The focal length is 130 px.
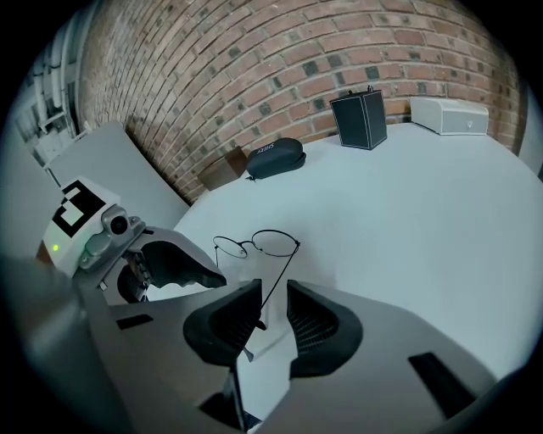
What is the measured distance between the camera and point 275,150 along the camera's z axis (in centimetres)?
27.6

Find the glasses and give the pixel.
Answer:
[277, 280]

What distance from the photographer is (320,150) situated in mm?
329

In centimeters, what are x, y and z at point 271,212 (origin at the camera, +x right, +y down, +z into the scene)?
(-0.5, -1.0, 23.4)

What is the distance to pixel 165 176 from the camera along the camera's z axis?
0.740 metres

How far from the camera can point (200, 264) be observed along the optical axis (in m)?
0.118

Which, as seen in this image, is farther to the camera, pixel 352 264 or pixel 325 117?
pixel 325 117

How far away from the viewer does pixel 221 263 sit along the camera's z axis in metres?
0.204

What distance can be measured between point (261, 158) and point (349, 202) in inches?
9.00

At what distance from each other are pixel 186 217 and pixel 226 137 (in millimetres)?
385

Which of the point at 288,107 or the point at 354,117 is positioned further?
the point at 288,107

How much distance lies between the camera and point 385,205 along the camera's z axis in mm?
135

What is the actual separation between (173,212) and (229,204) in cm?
64.1

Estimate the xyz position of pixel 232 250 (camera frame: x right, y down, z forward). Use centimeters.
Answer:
(-7.3, 5.7, 21.3)

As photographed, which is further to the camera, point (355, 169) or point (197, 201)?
point (197, 201)

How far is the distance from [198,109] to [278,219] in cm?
58.5

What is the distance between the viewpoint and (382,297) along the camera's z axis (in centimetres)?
8.2

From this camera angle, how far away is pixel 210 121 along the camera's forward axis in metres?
0.427
